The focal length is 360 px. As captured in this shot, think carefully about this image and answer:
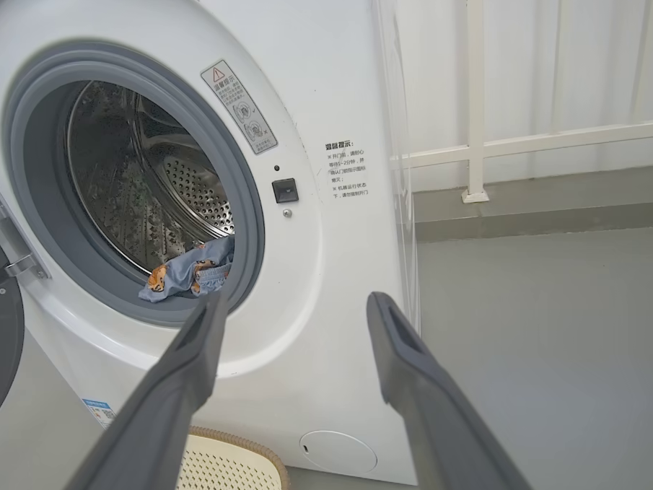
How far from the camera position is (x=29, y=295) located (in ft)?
1.434

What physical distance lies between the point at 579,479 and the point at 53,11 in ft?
2.503

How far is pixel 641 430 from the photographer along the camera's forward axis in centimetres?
50.9

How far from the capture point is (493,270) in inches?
35.79

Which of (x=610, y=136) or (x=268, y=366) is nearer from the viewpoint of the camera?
(x=268, y=366)

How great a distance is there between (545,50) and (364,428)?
38.12 inches

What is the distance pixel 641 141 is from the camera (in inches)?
40.61

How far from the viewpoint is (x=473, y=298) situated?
2.708ft

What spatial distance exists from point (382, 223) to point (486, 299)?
626 mm

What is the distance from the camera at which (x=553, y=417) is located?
0.548m

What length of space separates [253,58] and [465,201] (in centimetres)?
91.2

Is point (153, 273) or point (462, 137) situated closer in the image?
point (153, 273)

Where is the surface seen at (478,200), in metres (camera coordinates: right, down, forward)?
(0.426, -0.123, 1.047)

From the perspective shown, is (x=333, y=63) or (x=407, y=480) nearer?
(x=333, y=63)

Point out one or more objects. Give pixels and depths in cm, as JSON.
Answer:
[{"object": "white railing", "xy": [477, 94], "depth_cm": 92.2}, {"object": "clothes", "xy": [188, 274], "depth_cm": 45.5}]

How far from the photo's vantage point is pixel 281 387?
0.414 m

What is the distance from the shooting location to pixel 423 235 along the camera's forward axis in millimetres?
1037

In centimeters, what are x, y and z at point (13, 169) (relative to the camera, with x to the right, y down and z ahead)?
(-35.2, -8.6, 35.2)
